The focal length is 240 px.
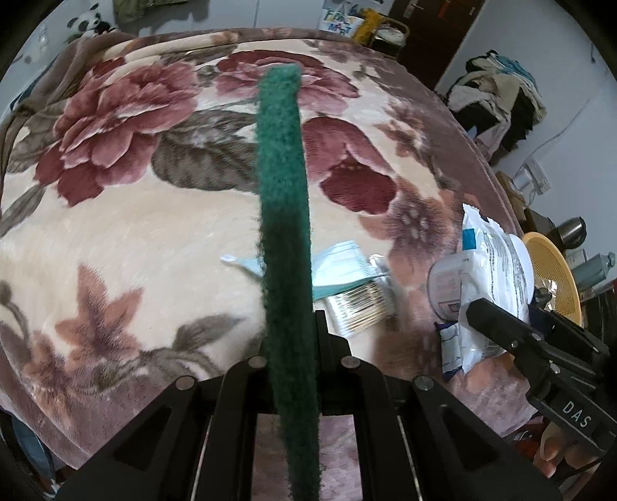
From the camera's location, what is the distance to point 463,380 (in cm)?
28.1

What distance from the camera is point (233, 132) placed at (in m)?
0.372

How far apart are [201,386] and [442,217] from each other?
0.429 metres

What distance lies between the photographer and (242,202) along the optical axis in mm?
314

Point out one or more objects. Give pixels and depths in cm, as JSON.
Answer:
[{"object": "blue face mask", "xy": [339, 266], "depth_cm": 27.5}, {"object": "floral blanket", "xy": [135, 216], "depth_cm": 27.8}]

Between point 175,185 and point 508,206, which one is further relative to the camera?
point 508,206

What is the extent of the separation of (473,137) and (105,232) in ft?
5.951

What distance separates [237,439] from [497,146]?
1697mm

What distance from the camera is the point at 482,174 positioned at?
483 millimetres

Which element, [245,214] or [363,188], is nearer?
[245,214]

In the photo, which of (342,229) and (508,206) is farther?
(508,206)

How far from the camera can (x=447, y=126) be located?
0.551 metres

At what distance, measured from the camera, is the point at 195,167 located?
34.1cm

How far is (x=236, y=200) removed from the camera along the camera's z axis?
12.41 inches

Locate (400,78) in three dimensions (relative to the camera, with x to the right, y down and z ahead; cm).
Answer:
(34.9, -68.1, 66.4)

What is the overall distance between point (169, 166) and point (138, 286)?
21.7cm

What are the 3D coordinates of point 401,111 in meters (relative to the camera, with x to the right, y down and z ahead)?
(0.254, -0.398, 0.522)

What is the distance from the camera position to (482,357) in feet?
0.358
